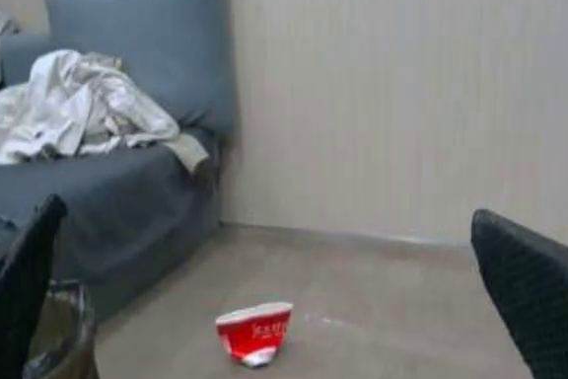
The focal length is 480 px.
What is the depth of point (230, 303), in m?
1.189
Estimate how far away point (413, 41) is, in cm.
124.5
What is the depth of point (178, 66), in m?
1.418
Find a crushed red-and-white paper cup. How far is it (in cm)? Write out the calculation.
Pixel: (252, 333)
Opposite edges: (223, 344), (286, 329)
Span in the image = √((286 − 223)² + (344 − 329)²) = 65 px
True span ≈ 13.4 cm
Distance from the camera = focal length × true span / span in the image = 480 × 13.4 / 65 = 99.0 cm
